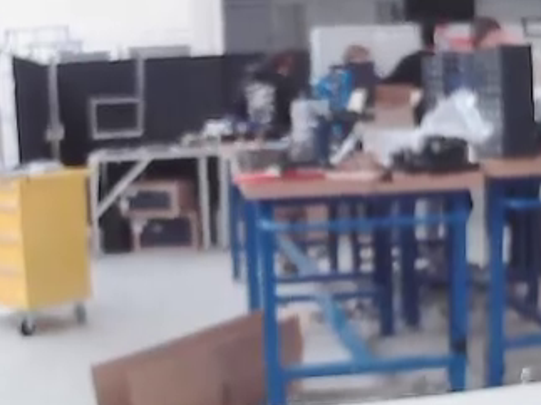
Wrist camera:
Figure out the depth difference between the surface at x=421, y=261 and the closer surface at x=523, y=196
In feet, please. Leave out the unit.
5.1

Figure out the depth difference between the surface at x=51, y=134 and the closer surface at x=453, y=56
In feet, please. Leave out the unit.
15.4

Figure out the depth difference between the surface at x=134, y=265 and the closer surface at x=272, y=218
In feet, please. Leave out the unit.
11.9

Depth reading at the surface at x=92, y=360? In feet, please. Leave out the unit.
14.1

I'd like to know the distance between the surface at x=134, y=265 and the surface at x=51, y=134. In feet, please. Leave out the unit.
6.8

